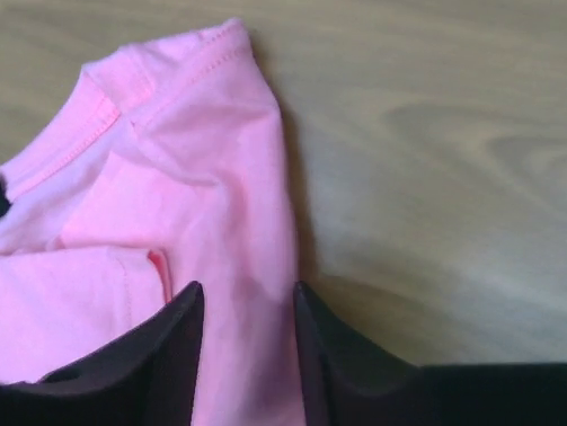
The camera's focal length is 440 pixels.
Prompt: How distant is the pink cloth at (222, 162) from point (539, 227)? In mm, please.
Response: Roughly 110 millimetres

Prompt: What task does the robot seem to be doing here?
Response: It seems to be handling or folding a piece of pink fabric on a table.

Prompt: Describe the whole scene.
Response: A piece of pink fabric with stitched seams lies partly folded over itself on a surface with a wood-grain pattern. Two dark gripper fingers reach in from the bottom, over the fabric and near its right edge. A small black object shows at the left edge, and the right side of the surface is clear.

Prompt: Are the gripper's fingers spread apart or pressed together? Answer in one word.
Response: Apart

